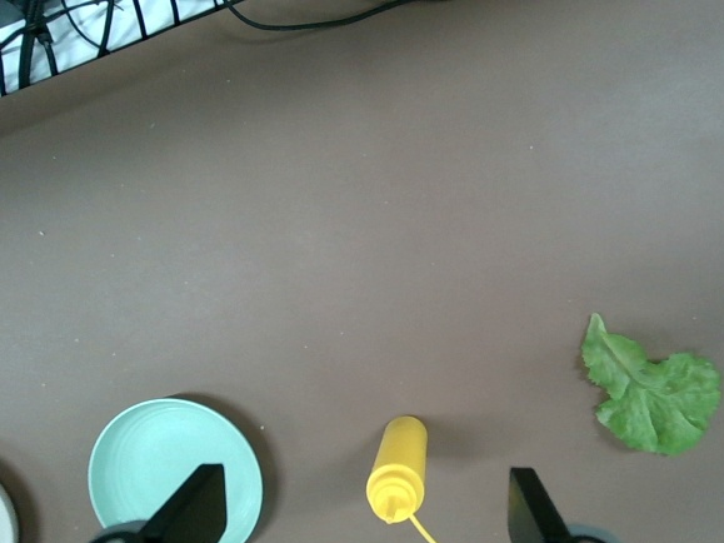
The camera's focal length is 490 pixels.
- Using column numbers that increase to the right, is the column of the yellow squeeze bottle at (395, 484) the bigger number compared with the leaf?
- No.
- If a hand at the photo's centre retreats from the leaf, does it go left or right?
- Left.
